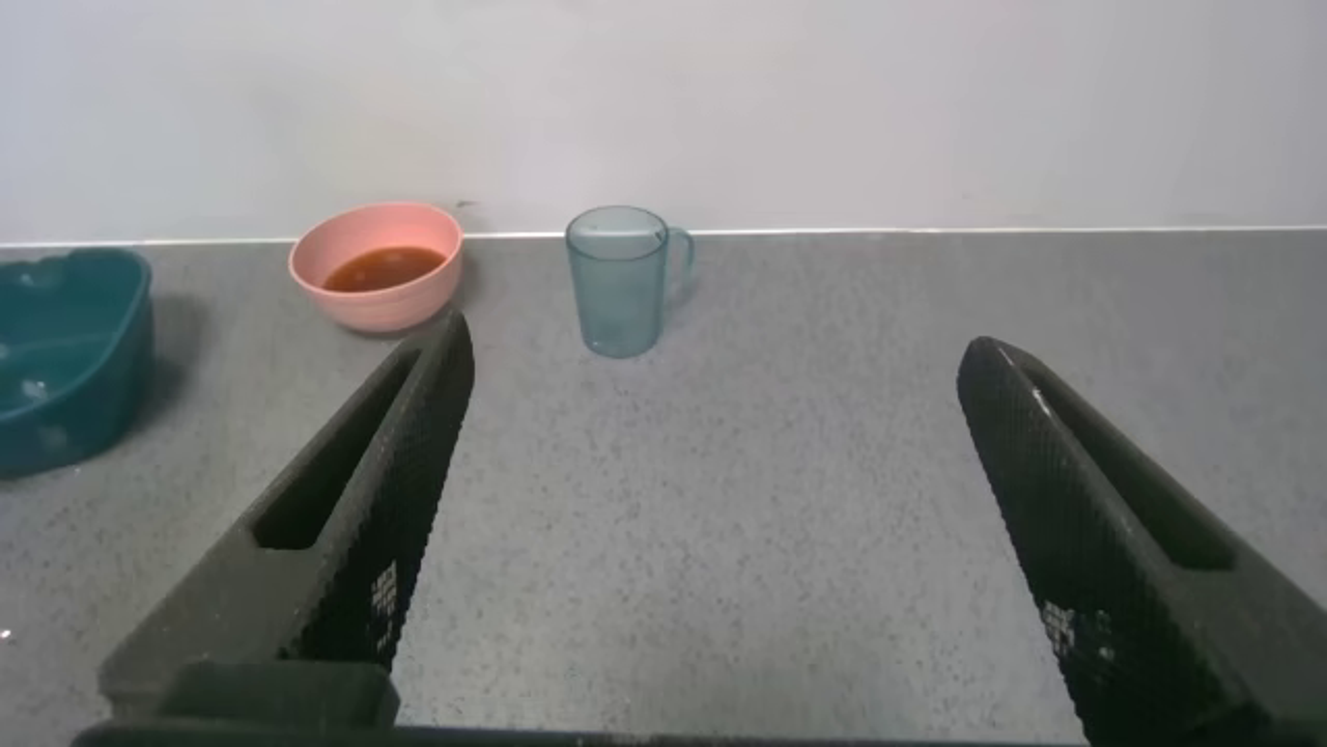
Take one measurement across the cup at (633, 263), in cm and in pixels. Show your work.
Real size ~ 12.5 cm
Endpoints: (623, 207), (649, 350)
Size in the image = sqrt((649 - 623)**2 + (350 - 207)**2) = 145 px
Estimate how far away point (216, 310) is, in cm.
64.8
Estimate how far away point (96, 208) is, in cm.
69.2
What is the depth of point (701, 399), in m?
0.56
